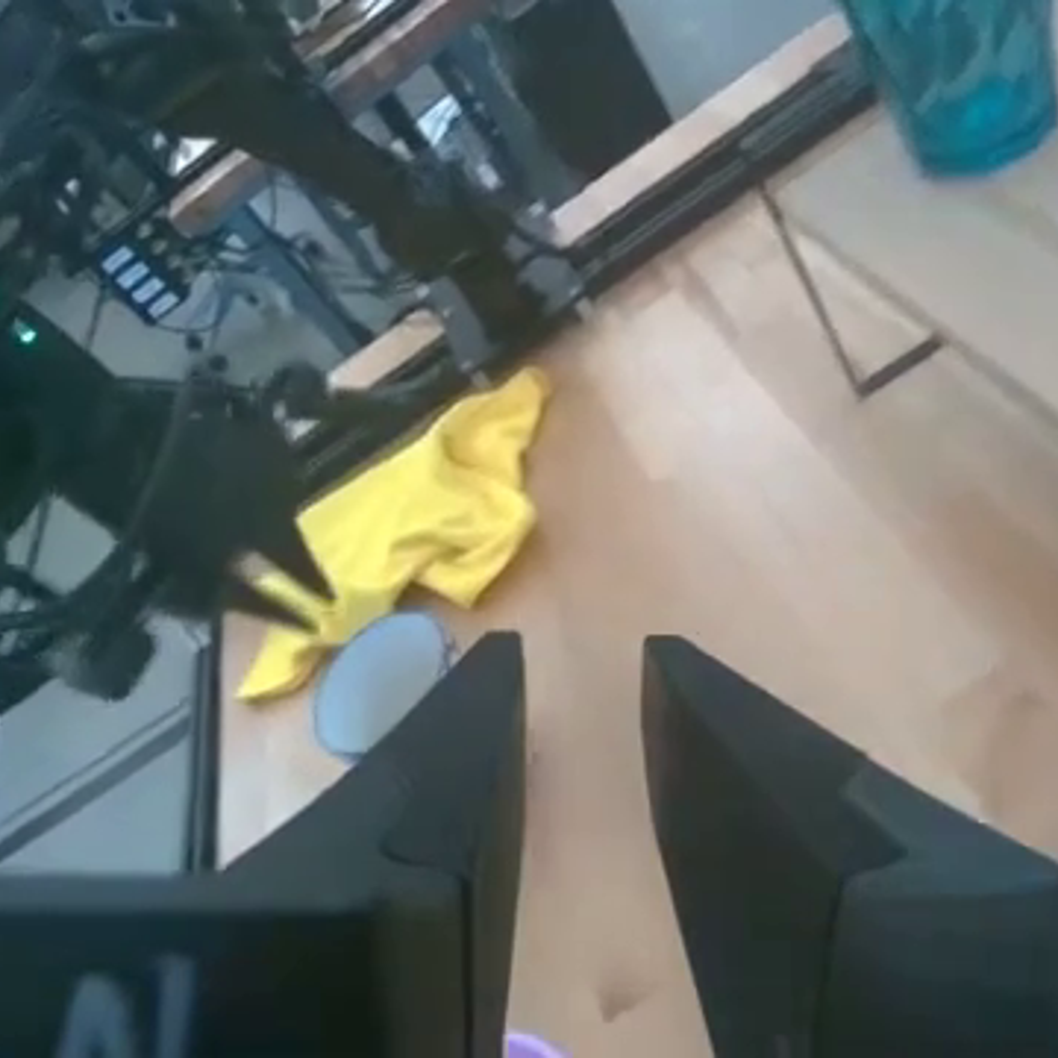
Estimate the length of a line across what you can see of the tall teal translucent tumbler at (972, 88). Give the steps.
True size ≈ 7.1 cm
Edges: (880, 88), (1056, 88)
Size in the image = 1056 − 880 = 176 px
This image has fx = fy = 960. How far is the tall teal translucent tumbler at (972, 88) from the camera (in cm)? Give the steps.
Distance = focal length × true size / size in the image = 960 × 7.1 / 176 = 38.7 cm
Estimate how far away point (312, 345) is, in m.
2.92
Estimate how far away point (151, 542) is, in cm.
40.4
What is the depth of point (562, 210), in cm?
94.6
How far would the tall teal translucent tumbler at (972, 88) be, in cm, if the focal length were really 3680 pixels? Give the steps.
Distance = focal length × true size / size in the image = 3680 × 7.1 / 176 = 148.5 cm
